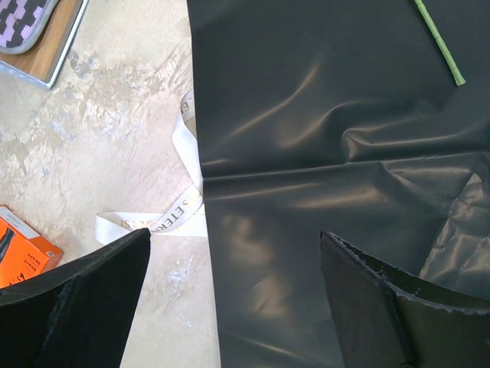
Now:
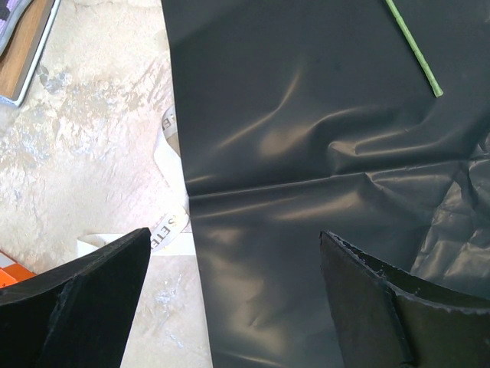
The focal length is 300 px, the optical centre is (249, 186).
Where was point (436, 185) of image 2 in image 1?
[454, 176]
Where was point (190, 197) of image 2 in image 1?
[204, 178]
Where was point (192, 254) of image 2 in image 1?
[204, 235]
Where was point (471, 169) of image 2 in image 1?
out of view
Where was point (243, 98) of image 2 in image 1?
[260, 84]
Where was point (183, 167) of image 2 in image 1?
[199, 150]
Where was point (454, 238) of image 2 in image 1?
[472, 232]
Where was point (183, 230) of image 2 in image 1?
[196, 211]
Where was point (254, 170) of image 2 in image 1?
[268, 155]
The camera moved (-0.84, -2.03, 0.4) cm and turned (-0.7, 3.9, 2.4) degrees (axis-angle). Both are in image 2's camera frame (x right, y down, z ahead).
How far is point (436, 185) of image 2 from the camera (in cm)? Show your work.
Match in image 1: (454, 176)
Lens distortion: small
With the camera's turn undone = (454, 176) rotated by (0.7, -3.9, -2.4) degrees = (425, 165)
Parallax in y = 165 − 185 = -20 px
Pixels from centre = 165 − 186 = -21 px
Depth = (focal length × move down − pixels from centre × move ahead) / parallax = (300 × (-2.03) − (-21) × 0.4) / (-20) = (-609 − (-8.4)) / (-20) = -600.6 / (-20) = 30.0 cm
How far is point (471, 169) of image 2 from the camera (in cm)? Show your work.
Match in image 1: out of view, so can't triangulate
Depth by eye ≈ 30.6 cm
